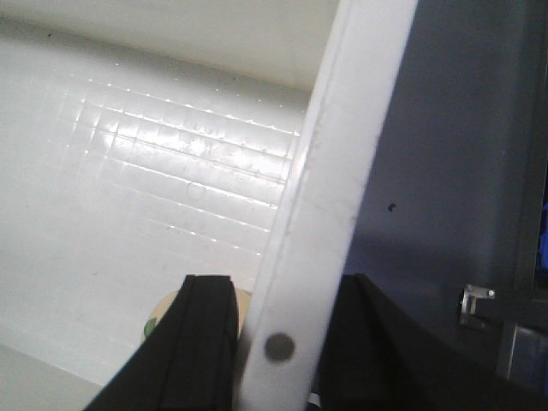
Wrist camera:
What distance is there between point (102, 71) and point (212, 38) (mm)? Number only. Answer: 119
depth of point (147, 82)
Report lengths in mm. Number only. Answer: 331
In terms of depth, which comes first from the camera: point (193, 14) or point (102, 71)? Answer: point (193, 14)
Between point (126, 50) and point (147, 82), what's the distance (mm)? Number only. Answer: 34
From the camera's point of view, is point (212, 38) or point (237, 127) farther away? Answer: point (237, 127)
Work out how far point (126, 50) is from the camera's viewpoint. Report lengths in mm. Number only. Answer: 339
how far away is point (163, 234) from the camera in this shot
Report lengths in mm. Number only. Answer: 321
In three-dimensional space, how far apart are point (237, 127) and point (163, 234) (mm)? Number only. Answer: 99
